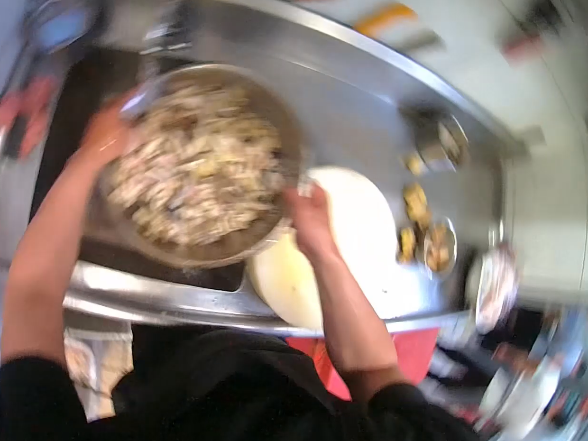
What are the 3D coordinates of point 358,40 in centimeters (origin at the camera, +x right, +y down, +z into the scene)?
(16.5, -39.4, 56.2)

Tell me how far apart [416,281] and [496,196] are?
61.3 centimetres

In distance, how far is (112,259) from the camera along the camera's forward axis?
61.4 centimetres

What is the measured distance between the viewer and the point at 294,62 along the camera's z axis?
748 mm

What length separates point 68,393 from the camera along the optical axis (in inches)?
16.95

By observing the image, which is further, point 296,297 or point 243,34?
point 243,34

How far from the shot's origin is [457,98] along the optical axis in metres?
0.729

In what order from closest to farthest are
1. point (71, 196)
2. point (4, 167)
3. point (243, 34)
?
point (71, 196) → point (4, 167) → point (243, 34)

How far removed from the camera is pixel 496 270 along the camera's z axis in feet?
2.746

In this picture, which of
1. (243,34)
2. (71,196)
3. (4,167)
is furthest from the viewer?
(243,34)

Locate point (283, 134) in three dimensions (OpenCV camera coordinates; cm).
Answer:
(-1.8, -16.4, 54.4)

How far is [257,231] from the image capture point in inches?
21.91

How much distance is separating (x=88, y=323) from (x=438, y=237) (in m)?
1.099

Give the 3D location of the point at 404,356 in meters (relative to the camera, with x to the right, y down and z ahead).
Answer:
(0.566, 0.674, 1.265)

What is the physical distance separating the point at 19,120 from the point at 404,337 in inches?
62.26

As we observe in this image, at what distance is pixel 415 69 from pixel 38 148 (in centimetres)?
92.4

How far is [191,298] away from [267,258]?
200 millimetres

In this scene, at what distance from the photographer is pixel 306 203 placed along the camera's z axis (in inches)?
17.63

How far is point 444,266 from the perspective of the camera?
2.789 ft

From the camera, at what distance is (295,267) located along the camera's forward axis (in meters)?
0.608

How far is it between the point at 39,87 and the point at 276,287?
66.9 centimetres

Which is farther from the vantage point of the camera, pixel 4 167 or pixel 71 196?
pixel 4 167
